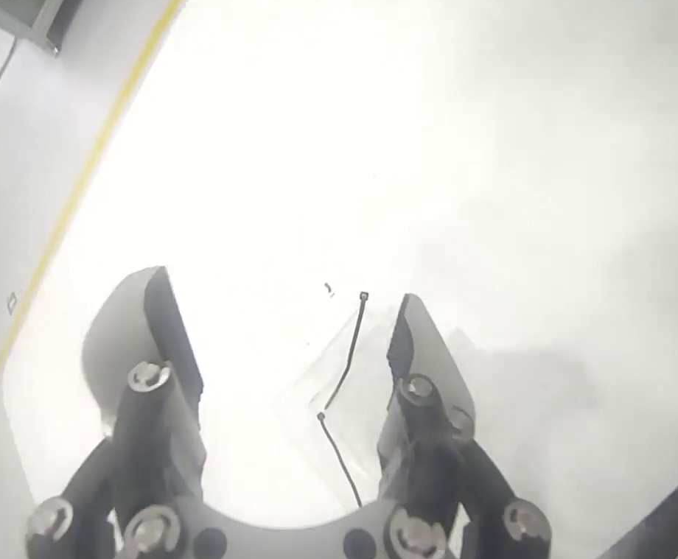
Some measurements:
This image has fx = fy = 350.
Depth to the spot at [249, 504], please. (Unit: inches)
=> 10.3 in
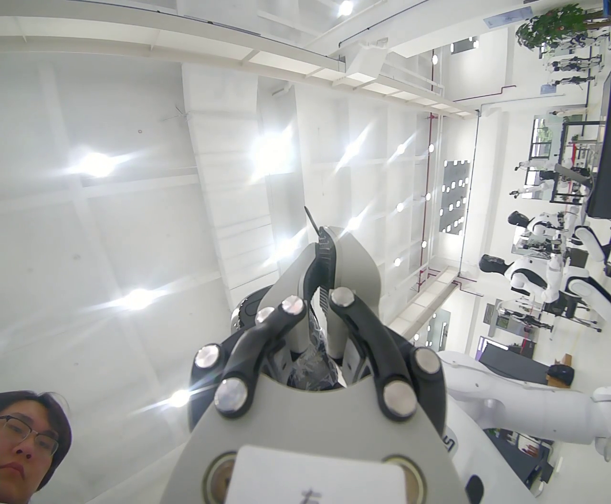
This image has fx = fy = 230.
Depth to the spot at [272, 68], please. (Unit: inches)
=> 167.4 in
